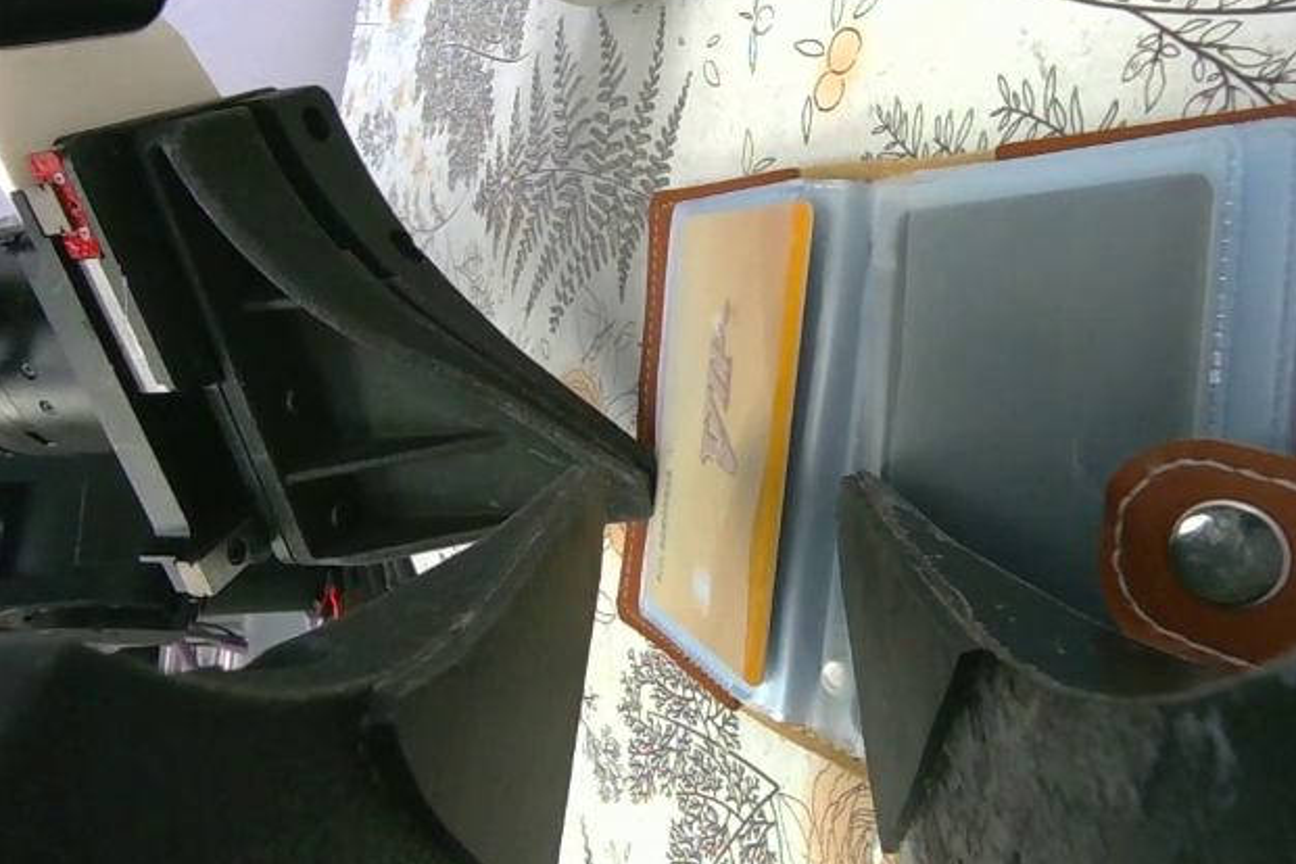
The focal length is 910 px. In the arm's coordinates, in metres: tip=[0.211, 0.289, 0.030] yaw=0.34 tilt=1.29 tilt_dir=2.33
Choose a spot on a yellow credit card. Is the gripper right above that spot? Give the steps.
Yellow credit card: at (737, 251)
Where the gripper would land: (786, 495)
Offset right in the image ≈ -0.011 m
Offset up in the image ≈ 0.047 m
Image right, in the arm's axes = (cos(yaw), sin(yaw)) = (cos(0.34), sin(0.34)) = (0.943, 0.333)
Image up, in the arm's axes = (-sin(yaw), cos(yaw)) = (-0.333, 0.943)
Move = offset right * image right + offset up * image up = -0.011 * (0.943, 0.333) + 0.047 * (-0.333, 0.943) = (-0.026, 0.041) m
Target = tip + move = (0.211, 0.289) + (-0.026, 0.041) = (0.185, 0.330) m
Distance to move = sqrt((-0.026)^2 + 0.041^2) = 0.049 m
Lined up (within 0.02 m)? 0.049 >= 0.02, so no
